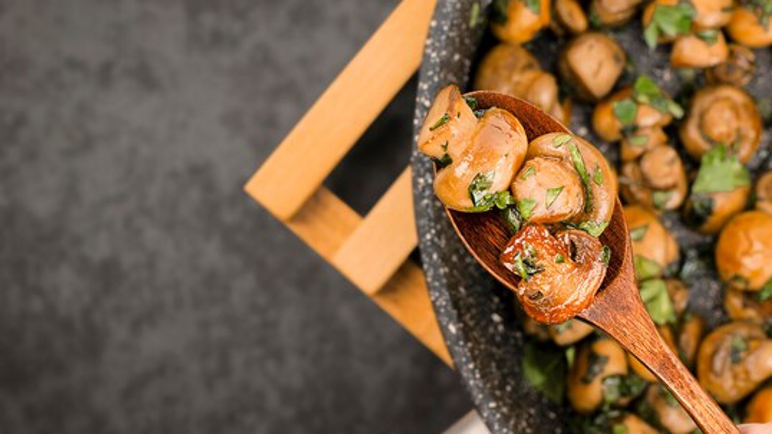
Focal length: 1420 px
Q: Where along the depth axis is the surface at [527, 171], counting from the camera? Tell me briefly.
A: Around 16.8 in.
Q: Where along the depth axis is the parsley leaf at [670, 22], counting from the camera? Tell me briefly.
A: Around 20.7 in.
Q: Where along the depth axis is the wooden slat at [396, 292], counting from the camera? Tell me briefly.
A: Around 21.6 in.
